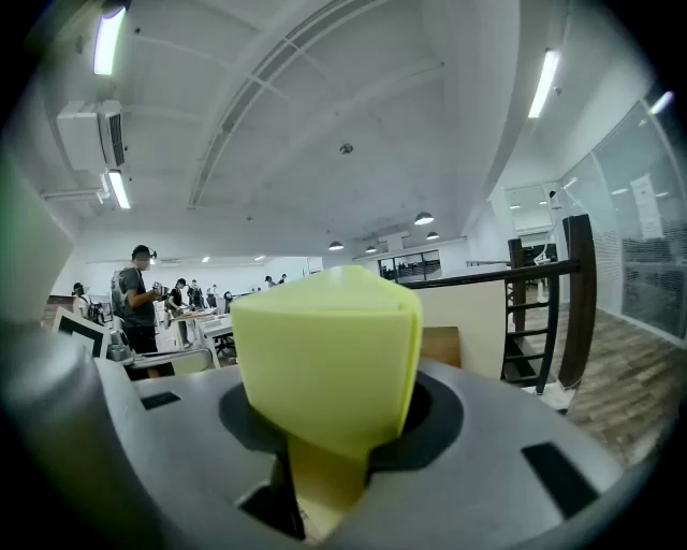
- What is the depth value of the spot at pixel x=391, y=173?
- approx. 3511mm
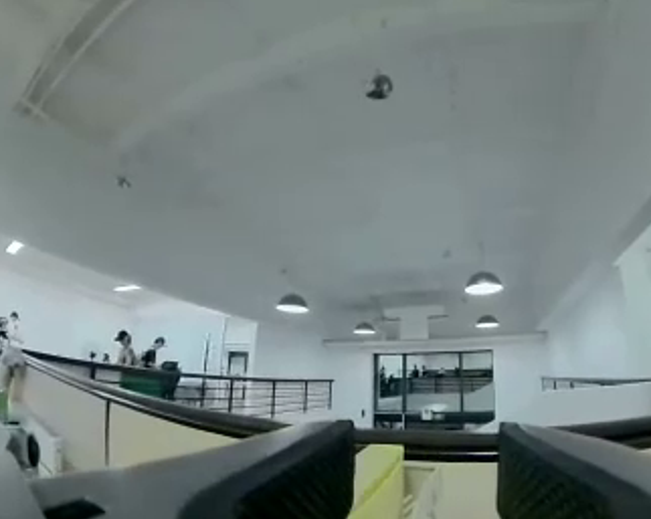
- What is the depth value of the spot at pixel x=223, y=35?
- approx. 2342mm
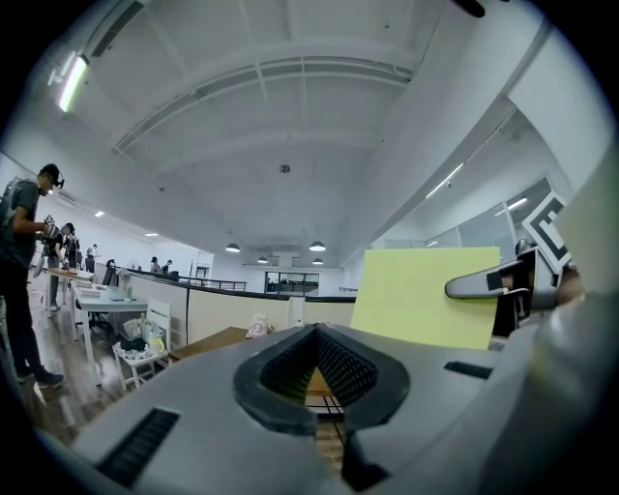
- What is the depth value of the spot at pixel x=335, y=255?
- approx. 7119mm
